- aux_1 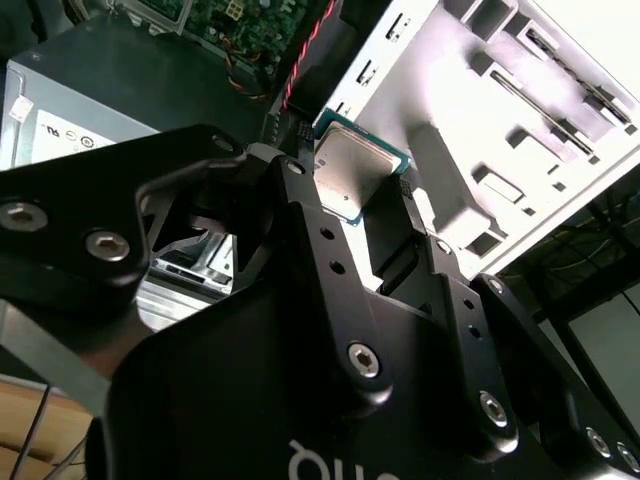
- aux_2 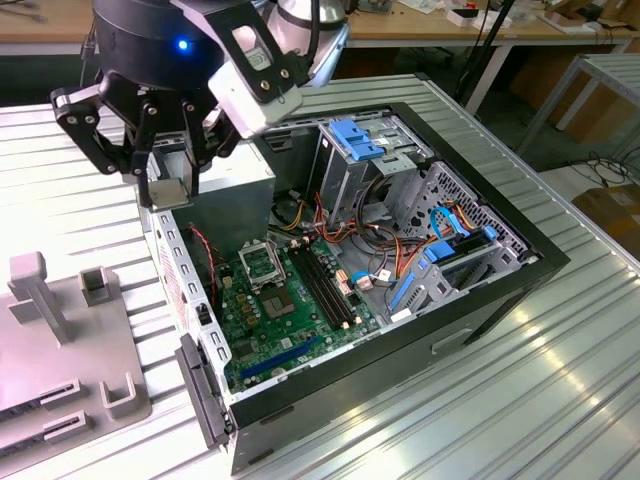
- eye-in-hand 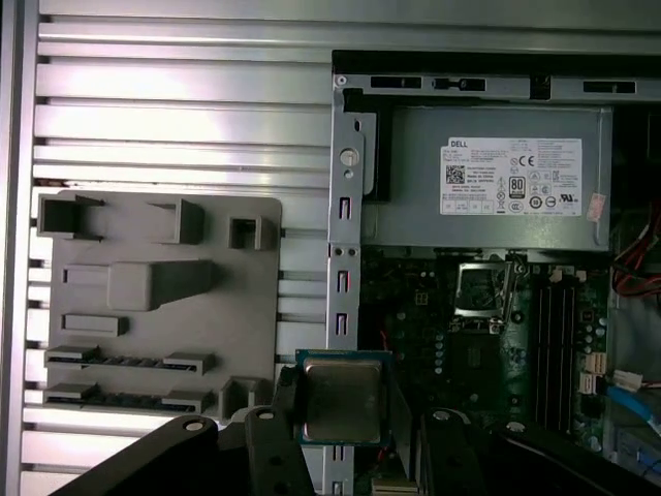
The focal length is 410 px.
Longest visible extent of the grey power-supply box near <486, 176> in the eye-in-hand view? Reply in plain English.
About 12.0 centimetres.
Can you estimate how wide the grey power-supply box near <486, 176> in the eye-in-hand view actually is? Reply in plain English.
I'd estimate 7.7 centimetres.
